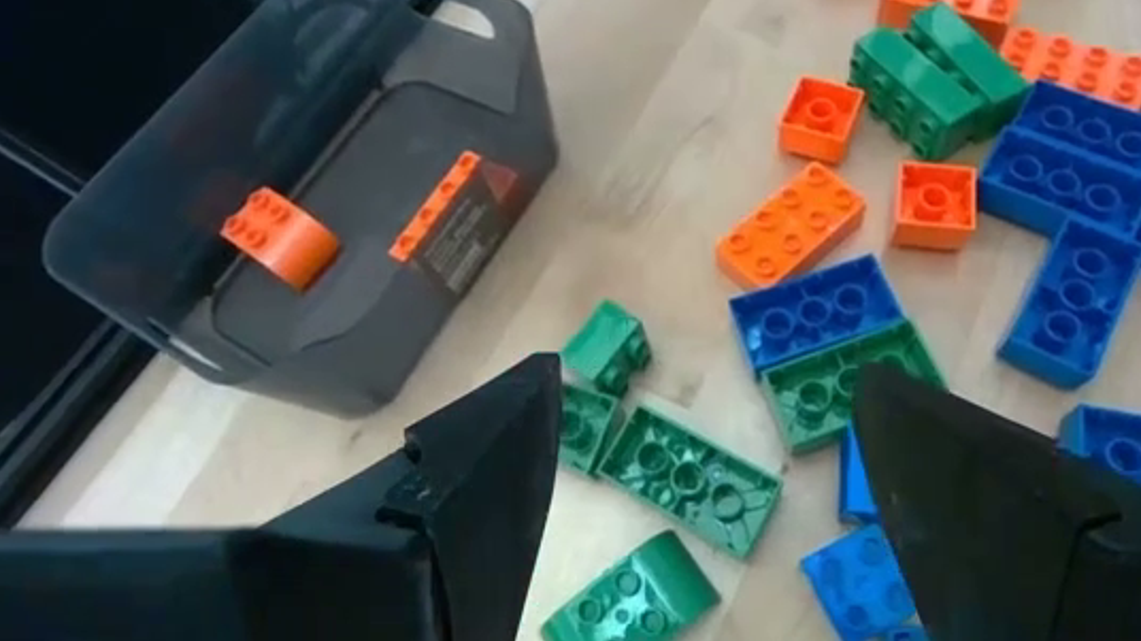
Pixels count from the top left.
Query: How much is the width of the green studded plastic brick at pixel column 665, row 463 in centimeters? A rough figure will do. Don't use digits.
Result: three centimetres
Query: If you measured the green studded plastic brick at pixel column 665, row 463 with a tape, what would you get along its longest side in centimeters? A rough figure will do. Don't use digits.
Result: seven centimetres
Query: What depth would a depth sensor at the camera report for the green block at pixel column 650, row 595 in centimeters? A rough figure will do. Don't use digits.
Result: twenty-six centimetres
Query: Find the real distance, not the image one, between the green studded plastic brick at pixel column 665, row 463 and the green block at pixel column 650, row 595. Answer in centimeters. A rough figure will do. Don't use digits.
Result: five centimetres
